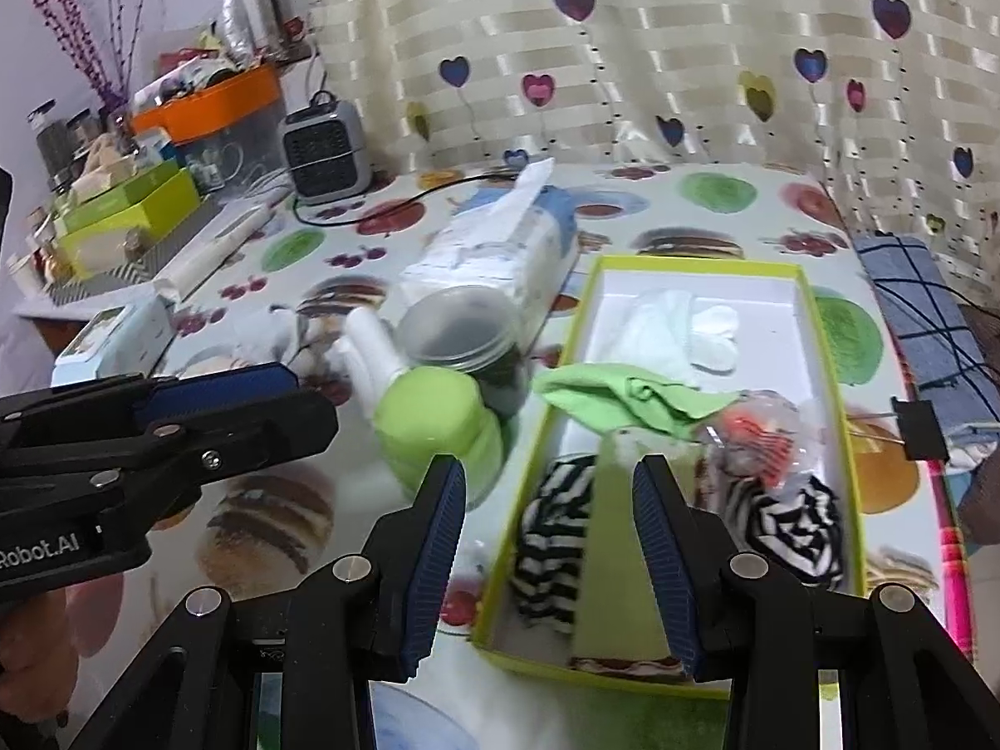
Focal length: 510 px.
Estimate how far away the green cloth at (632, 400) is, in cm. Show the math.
Physical size ≈ 9.4 cm
Endpoints: (535, 393), (723, 408)
Size in pixels = sqrt((723 - 535)^2 + (408 - 393)^2) = 189 px
Distance = focal length * physical size / size in pixels = 510 * 9.4 / 189 = 25.4 cm
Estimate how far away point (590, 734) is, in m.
0.160
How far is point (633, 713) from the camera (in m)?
0.165
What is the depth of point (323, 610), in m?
0.066
